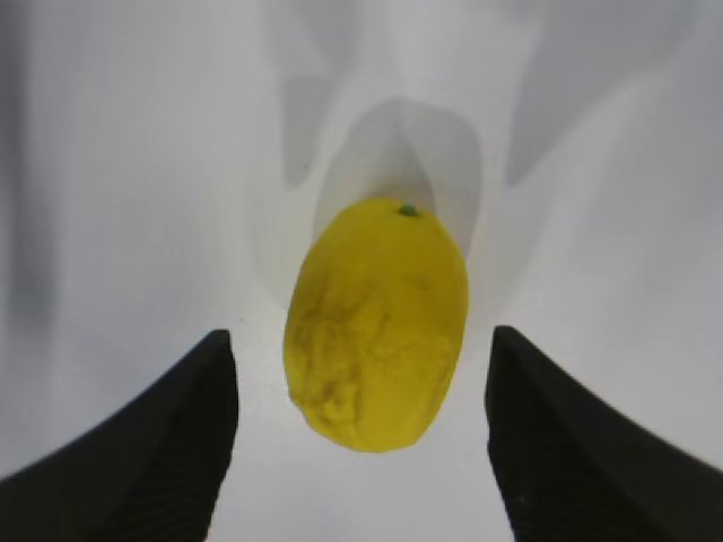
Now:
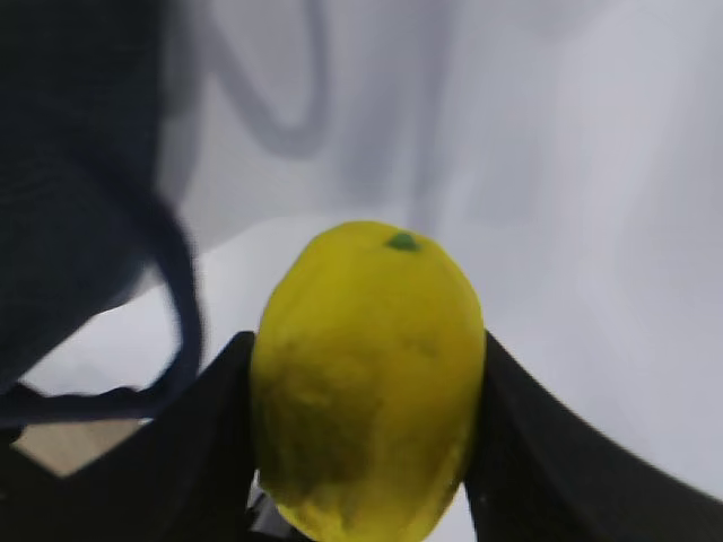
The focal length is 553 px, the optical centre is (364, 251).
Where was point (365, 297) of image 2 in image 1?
moved
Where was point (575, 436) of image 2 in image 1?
on the gripper
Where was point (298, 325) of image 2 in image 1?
moved
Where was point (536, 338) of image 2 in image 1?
[266, 413]
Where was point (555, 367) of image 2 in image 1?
[294, 442]
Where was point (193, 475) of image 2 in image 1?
on the gripper
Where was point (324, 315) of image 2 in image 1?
moved
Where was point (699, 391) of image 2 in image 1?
[448, 445]
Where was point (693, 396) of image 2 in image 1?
[442, 452]
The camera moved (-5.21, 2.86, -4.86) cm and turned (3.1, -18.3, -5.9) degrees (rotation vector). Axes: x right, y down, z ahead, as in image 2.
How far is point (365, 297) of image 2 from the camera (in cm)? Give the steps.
In image 1: it moved, so can't triangulate
Depth by eye ≈ 9.5 cm
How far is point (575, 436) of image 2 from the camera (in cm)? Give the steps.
In image 1: it moves with the camera, so can't triangulate
Depth by eye ≈ 7.8 cm
